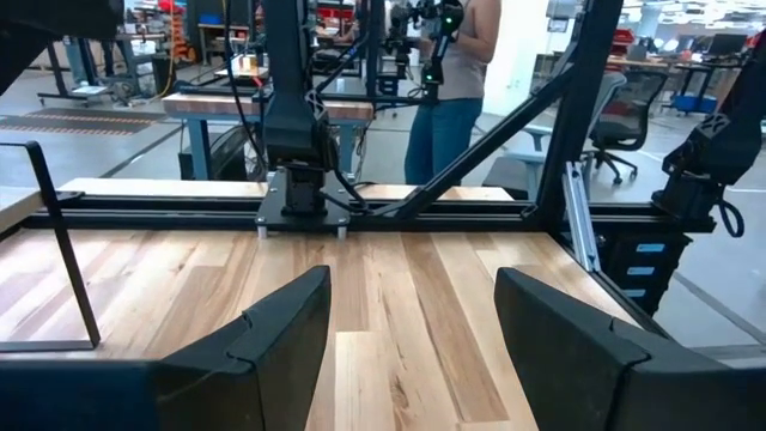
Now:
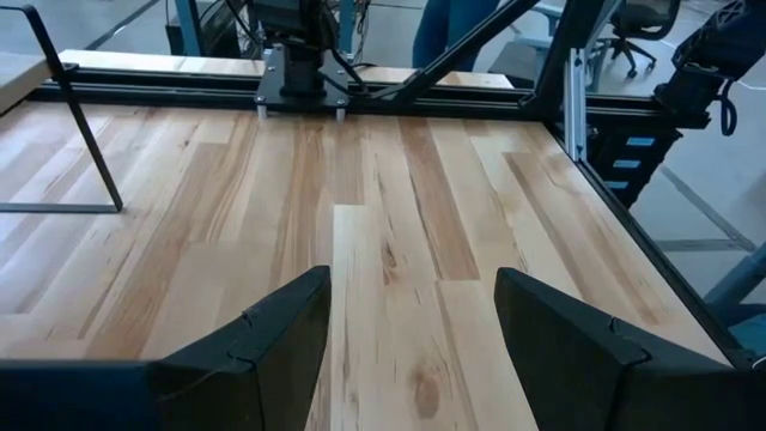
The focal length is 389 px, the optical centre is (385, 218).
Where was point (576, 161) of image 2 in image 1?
[590, 271]
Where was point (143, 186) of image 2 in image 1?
[126, 316]
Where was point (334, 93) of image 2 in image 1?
[335, 212]
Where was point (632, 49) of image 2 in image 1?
[613, 159]
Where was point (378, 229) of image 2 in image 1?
[386, 359]
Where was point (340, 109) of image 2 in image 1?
[341, 227]
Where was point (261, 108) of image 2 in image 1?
[261, 228]
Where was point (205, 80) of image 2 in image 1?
[207, 203]
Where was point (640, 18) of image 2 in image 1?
[615, 133]
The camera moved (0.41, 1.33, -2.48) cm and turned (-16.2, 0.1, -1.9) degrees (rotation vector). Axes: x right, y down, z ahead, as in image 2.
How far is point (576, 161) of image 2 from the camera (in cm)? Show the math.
Match in image 1: (590, 271)
Lens distortion: small
Corrected for the turn = (590, 271) rotated by (16.2, -0.1, 1.9) degrees = (589, 167)
Parallax in x = 589 − 576 = 13 px
Pixels from centre = 589 − 385 = 204 px
Depth = (focal length × move right − pixels from centre × move ahead) ÷ parallax = (389 × 0.41 − 204 × (-2.48)) ÷ 13 = (159.49 − (-505.92)) ÷ 13 = 665.41 ÷ 13 = 51.2 cm
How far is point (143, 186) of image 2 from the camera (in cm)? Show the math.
Match in image 1: (126, 316)
Lens distortion: small
Corrected for the turn = (126, 316) rotated by (16.2, -0.1, 1.9) degrees = (131, 196)
Parallax in x = 131 − 143 = -12 px
Pixels from centre = 131 − 385 = -254 px
Depth = (focal length × move right − pixels from centre × move ahead) ÷ parallax = (389 × 0.41 − (-254) × (-2.48)) ÷ (-12) = (159.49 − 629.92) ÷ (-12) = -470.43 ÷ (-12) = 39.2 cm
